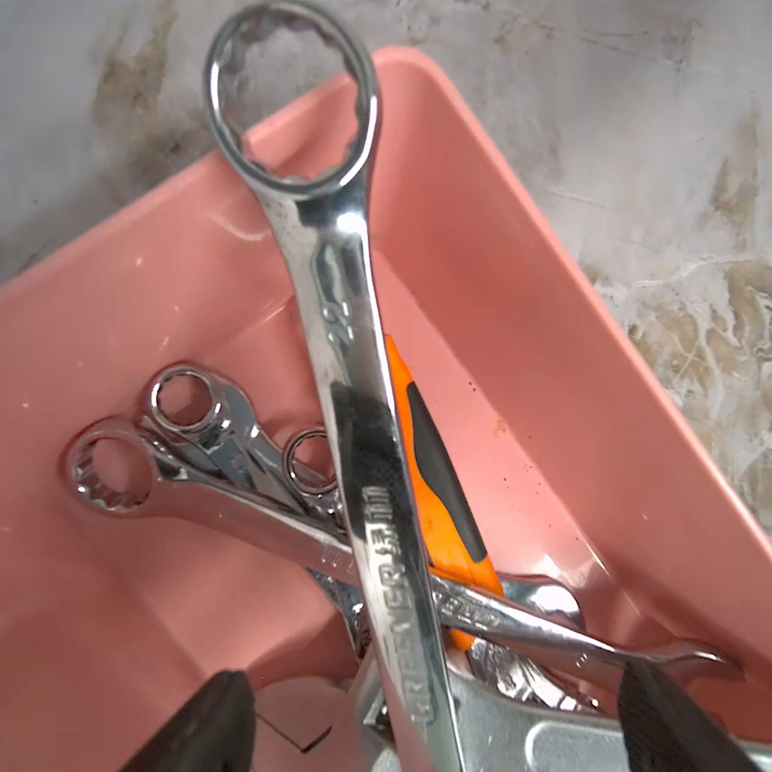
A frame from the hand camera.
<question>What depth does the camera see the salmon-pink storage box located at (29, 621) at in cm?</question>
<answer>Depth: 12.2 centimetres.</answer>
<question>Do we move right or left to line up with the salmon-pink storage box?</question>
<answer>Going by the photo, left.</answer>
